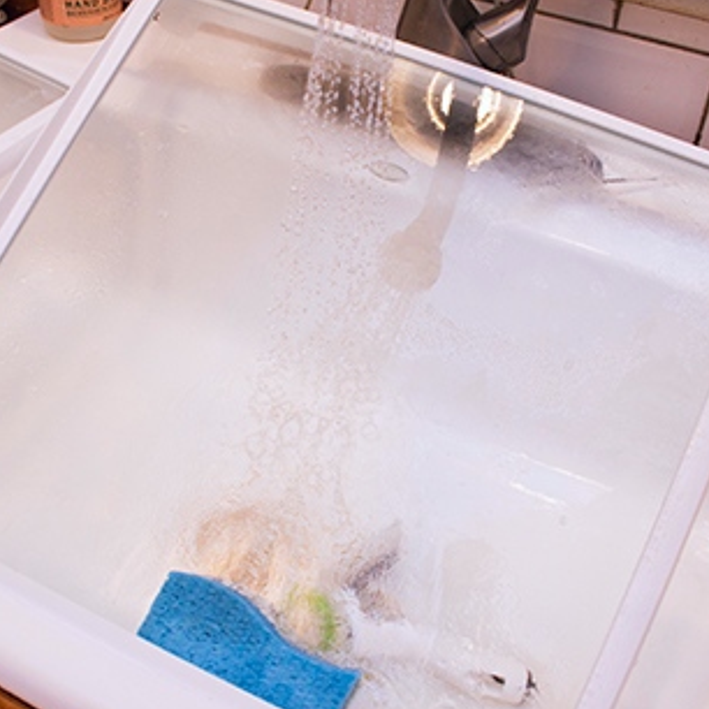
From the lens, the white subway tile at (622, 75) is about 106.6 cm away.
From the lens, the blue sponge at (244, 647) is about 87.3 cm away.
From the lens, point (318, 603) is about 94.7 cm away.
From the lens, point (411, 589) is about 96.3 cm away.
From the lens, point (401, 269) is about 101.1 cm away.
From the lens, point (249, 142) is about 105.0 cm away.
